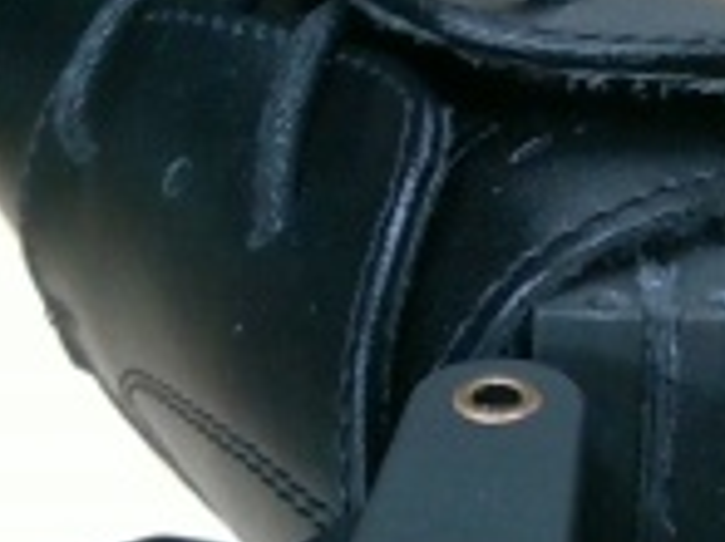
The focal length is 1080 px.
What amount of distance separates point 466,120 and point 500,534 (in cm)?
4.4

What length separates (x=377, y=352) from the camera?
92mm

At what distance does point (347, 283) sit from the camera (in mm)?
95

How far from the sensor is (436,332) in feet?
0.294

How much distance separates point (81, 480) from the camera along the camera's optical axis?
0.198 metres

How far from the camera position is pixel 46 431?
0.204m

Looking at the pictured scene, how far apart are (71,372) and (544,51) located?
0.458 feet

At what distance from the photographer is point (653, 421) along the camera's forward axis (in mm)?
80

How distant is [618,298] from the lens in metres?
0.081

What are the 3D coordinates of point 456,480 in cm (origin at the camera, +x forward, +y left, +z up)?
(6.6, -0.6, -1.2)

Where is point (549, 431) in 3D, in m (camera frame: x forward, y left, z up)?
(0.069, -0.012, -0.010)

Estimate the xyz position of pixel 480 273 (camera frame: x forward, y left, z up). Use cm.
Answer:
(8.7, -1.0, 0.0)

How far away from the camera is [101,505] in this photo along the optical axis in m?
0.196

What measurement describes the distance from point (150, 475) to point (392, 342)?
112 millimetres

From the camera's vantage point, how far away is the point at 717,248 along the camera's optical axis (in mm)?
85
